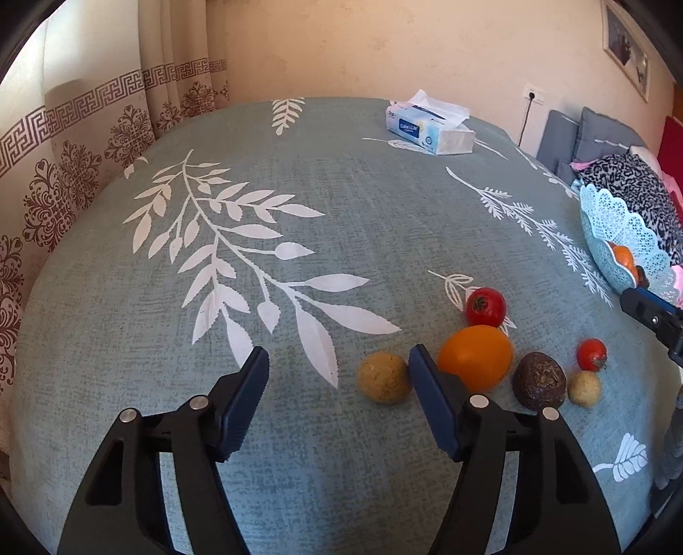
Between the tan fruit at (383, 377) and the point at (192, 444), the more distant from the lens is the tan fruit at (383, 377).
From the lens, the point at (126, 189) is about 0.25 m away.
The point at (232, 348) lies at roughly 0.14 m from the camera.
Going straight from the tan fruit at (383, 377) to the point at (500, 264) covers 0.15 m.
